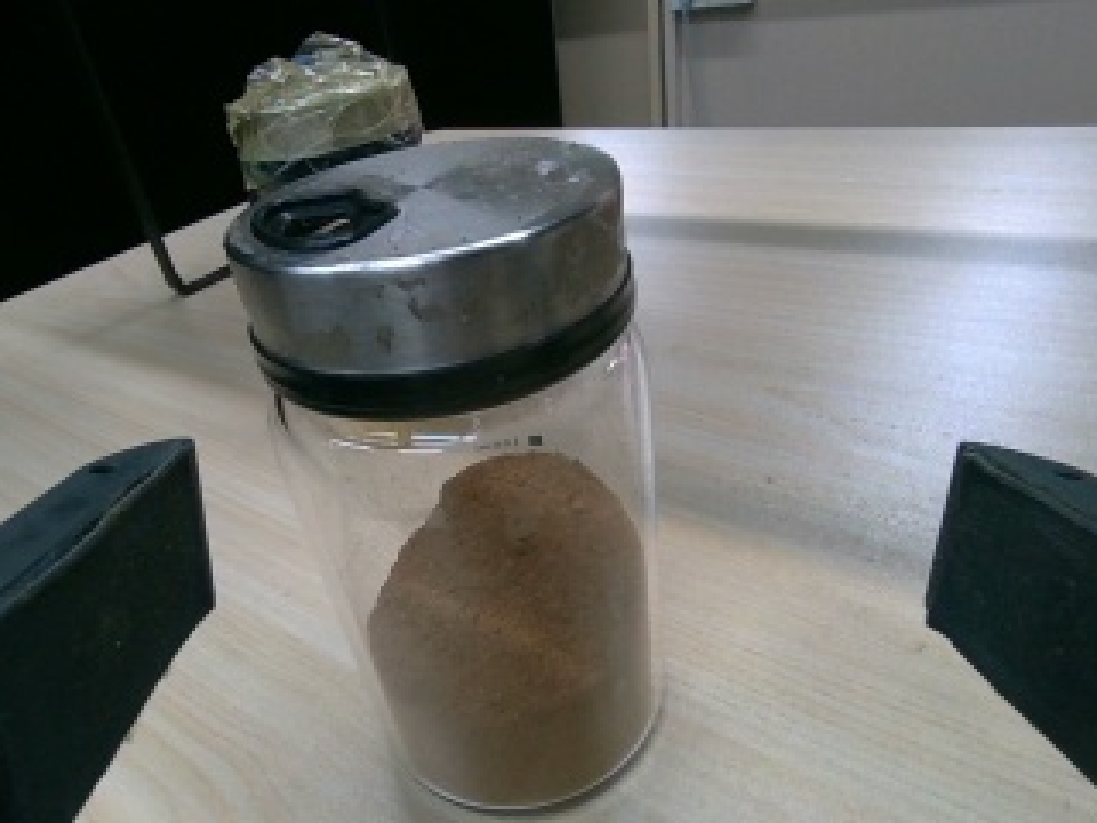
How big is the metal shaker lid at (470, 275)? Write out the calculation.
True span: about 4.9 cm
Opposite edges: (243, 302), (625, 257)
Span in the image = sqrt((625 - 243)^2 + (302 - 257)^2) = 385 px
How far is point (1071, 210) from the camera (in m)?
0.327
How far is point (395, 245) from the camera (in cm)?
8.6
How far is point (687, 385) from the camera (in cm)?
25.3
